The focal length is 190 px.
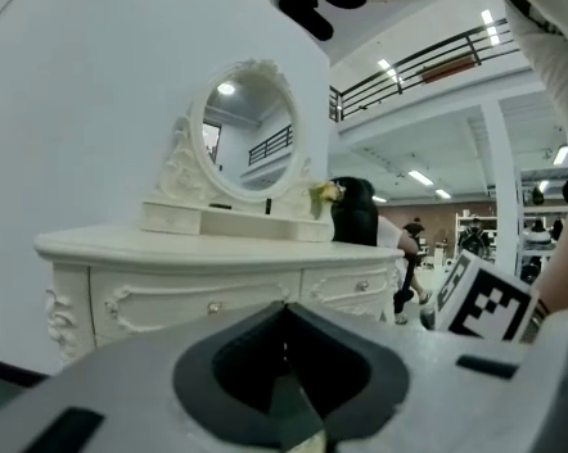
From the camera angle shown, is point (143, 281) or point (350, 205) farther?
point (350, 205)

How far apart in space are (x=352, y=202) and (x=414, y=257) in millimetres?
548

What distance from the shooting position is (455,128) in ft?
7.93

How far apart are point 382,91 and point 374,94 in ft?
0.54

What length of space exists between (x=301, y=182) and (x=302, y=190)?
4.0 cm

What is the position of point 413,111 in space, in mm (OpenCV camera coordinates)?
(1991, -1736, 2302)

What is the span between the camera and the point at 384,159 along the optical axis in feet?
14.43

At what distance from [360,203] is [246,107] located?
0.81 m

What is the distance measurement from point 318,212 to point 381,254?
18.44 inches

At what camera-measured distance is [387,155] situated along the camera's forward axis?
13.743 feet

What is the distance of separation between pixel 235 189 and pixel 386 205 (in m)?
6.55

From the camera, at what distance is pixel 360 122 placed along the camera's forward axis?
316.6cm

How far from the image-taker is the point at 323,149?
1.04 m

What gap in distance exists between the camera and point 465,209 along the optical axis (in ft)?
16.68

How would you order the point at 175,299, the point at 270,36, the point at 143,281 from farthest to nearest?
the point at 270,36 → the point at 175,299 → the point at 143,281

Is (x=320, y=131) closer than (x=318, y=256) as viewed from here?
No

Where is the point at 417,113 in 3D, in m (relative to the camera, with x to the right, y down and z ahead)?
(2.013, -1.664, 2.254)

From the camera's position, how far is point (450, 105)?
71.00 inches

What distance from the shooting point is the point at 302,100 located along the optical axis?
0.95m

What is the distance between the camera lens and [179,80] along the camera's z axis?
1.977 ft

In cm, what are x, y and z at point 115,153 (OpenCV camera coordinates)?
(-59.2, -24.0, 51.9)

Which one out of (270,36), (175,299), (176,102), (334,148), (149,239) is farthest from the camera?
(334,148)

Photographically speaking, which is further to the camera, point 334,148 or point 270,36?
point 334,148
